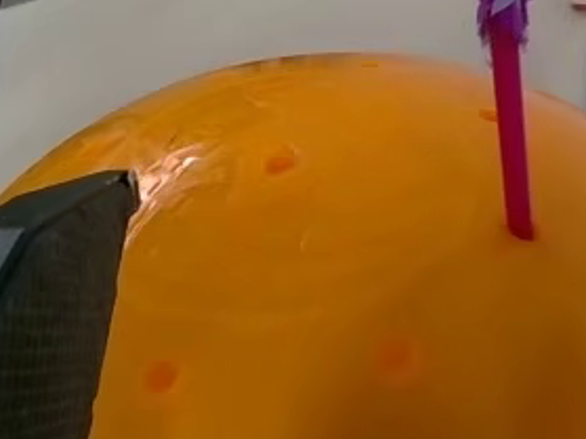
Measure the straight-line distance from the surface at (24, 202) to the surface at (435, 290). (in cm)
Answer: ~6.5 centimeters
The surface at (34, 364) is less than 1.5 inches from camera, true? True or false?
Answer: False
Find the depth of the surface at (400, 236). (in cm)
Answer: Close to 14.1 centimeters.
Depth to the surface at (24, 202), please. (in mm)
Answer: Close to 91 millimeters.
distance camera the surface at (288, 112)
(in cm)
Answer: Close to 17.5 centimeters.
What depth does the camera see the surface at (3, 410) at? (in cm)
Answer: Roughly 7.2 centimeters from the viewpoint.
